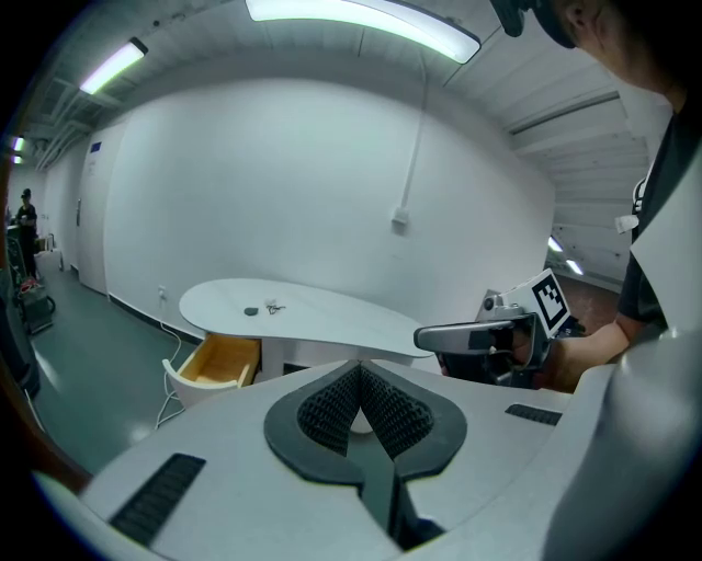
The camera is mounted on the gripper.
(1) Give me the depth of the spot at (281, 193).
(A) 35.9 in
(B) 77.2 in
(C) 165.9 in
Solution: (A)
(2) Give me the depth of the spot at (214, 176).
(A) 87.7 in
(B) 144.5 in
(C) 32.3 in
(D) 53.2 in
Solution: (C)
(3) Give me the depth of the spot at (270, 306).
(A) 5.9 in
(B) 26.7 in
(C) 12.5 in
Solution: (B)
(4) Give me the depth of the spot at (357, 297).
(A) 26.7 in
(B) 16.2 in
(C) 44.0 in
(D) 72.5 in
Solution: (C)
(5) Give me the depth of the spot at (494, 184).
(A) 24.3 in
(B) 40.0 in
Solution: (B)
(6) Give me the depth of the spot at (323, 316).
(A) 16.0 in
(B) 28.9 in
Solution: (B)
